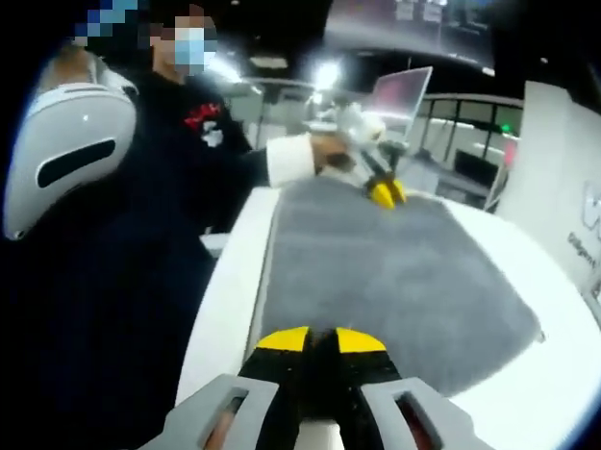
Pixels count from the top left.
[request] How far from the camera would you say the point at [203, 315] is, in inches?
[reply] 5.2 in
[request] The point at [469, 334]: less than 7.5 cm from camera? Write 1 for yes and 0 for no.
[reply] 0
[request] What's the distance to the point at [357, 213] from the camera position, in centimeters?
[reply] 29.1 cm
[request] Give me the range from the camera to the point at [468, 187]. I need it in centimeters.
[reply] 172.3 cm
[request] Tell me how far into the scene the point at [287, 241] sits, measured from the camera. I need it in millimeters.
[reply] 217 mm
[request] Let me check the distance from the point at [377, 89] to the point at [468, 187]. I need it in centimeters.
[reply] 198.1 cm
